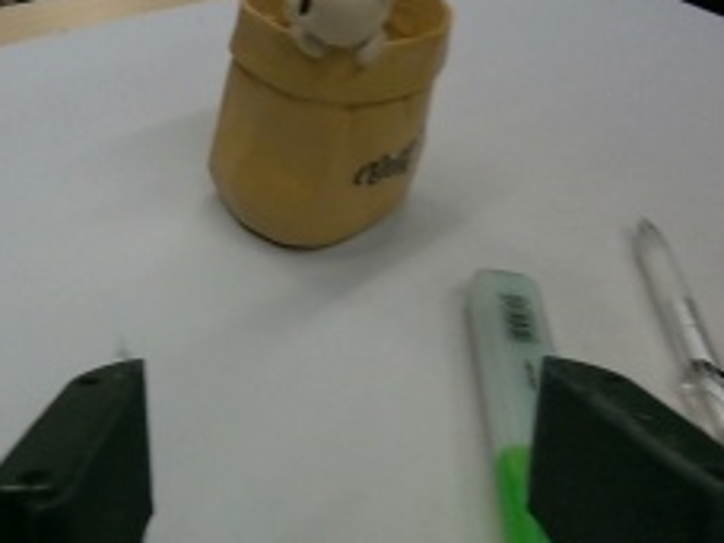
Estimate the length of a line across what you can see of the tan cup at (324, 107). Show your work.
Real span: about 7.3 cm
Edges: (226, 89), (423, 126)
Span in the image = sqrt((423 - 226)^2 + (126 - 89)^2) = 200 px
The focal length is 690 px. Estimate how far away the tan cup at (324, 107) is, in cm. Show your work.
Depth = focal length * real span / span in the image = 690 * 7.3 / 200 = 25.2 cm
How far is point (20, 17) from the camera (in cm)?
42.7
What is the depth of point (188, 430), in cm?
20.6
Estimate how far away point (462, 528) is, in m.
0.192
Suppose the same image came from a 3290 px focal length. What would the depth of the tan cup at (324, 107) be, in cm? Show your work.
Depth = focal length * real span / span in the image = 3290 * 7.3 / 200 = 120.1 cm
